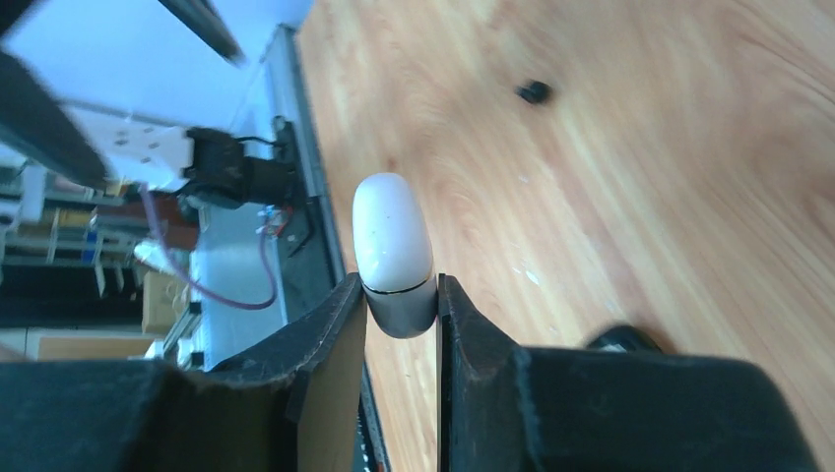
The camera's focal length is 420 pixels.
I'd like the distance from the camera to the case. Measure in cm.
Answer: About 11.9 cm.
